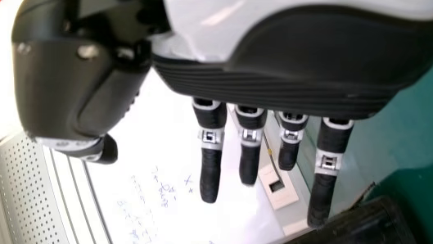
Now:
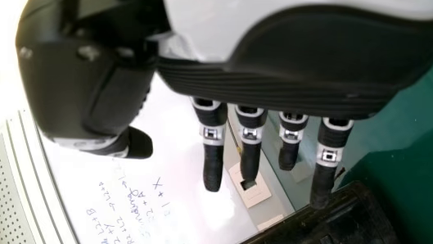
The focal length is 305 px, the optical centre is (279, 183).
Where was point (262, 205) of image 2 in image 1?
[289, 207]
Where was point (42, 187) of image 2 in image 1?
[74, 176]
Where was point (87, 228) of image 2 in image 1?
[116, 218]
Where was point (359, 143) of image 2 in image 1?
[390, 161]
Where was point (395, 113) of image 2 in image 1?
[427, 139]
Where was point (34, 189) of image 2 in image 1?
[67, 178]
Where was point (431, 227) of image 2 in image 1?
out of view
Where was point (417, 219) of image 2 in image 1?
out of view
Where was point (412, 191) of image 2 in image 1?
out of view
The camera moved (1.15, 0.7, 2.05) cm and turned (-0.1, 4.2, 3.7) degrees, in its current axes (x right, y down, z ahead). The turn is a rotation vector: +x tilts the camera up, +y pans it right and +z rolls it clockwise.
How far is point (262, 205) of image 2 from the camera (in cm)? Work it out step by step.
Match in image 1: (289, 207)
Lens distortion: small
Corrected for the turn = (289, 207) rotated by (0.1, -4.2, -3.7) degrees = (268, 206)
Disparity in x = 268 - 262 = 6 px, too small to triangulate
Estimated depth: about 69.2 cm
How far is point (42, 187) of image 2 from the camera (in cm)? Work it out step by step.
Match in image 1: (74, 176)
Lens distortion: too large to triangulate
Estimated depth: about 60.3 cm
